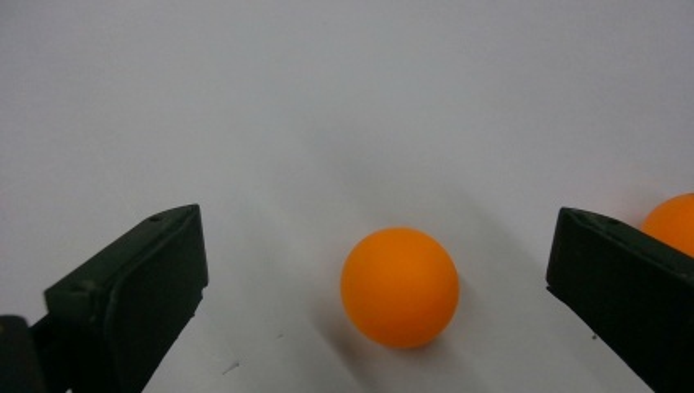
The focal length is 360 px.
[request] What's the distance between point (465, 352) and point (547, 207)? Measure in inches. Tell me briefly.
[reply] Straight line: 3.1 inches.
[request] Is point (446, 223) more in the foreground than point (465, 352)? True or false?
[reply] false
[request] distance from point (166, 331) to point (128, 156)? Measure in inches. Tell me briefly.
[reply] roughly 4.8 inches
